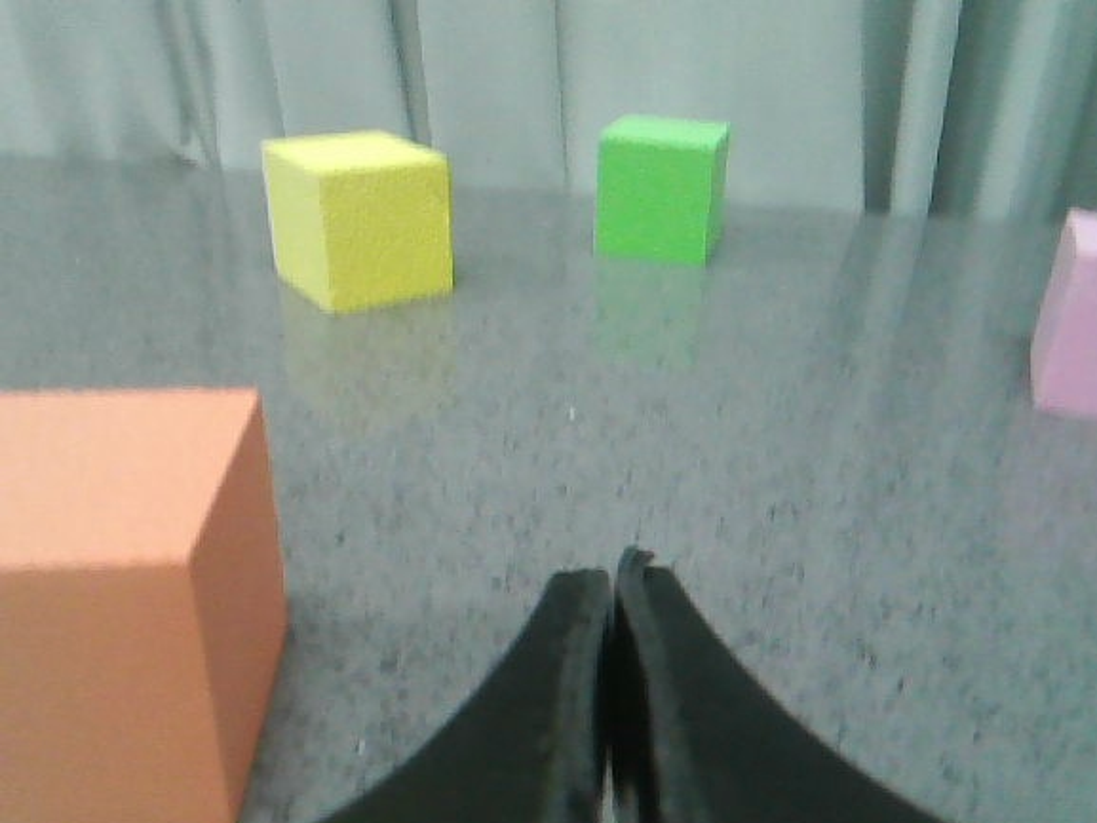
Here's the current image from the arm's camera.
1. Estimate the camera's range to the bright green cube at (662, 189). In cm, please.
48.0 cm
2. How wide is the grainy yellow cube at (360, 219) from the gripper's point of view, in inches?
3.2 in
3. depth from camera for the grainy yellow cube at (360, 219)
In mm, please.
398 mm
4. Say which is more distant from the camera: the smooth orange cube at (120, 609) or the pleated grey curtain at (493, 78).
the pleated grey curtain
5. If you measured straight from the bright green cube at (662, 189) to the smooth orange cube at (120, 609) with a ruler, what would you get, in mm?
375 mm
